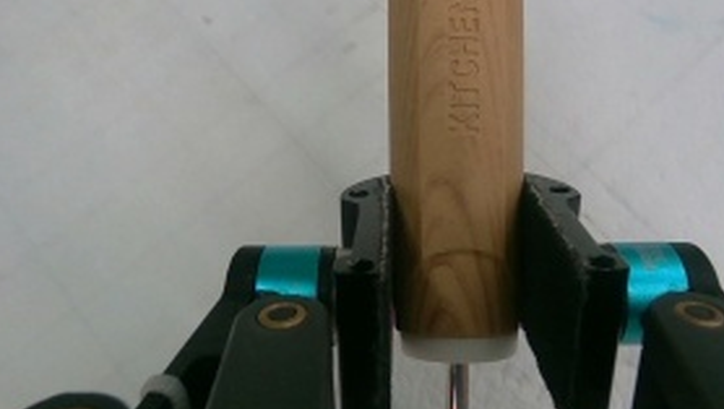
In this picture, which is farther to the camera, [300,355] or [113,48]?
[113,48]

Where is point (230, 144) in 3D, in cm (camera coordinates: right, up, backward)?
(-3.6, 1.7, -15.9)

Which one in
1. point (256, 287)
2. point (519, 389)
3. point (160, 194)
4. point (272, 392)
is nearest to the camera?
point (272, 392)

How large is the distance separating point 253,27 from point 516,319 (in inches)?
4.77

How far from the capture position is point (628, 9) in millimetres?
170

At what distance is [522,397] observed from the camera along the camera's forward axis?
5.27 inches

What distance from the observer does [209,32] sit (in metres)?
0.17

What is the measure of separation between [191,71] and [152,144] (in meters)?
0.03

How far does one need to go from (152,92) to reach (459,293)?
0.12 meters

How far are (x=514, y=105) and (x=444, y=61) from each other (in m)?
0.01

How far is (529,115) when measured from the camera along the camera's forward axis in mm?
159

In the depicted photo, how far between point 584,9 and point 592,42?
0.01 m

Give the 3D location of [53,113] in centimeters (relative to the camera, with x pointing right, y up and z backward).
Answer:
(-8.6, 2.6, -16.4)

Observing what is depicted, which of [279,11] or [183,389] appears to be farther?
[279,11]

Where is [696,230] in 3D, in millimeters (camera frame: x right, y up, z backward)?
(90, -7, -146)

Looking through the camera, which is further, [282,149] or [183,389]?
[282,149]

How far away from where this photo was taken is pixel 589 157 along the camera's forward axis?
154 mm

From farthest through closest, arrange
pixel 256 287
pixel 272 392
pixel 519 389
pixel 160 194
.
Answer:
pixel 160 194, pixel 519 389, pixel 256 287, pixel 272 392

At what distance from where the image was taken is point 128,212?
0.15 meters

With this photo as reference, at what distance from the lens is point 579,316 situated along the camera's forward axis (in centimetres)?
7.1

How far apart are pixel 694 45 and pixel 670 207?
5.5 cm

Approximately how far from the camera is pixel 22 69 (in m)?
0.17

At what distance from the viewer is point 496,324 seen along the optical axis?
9.1cm
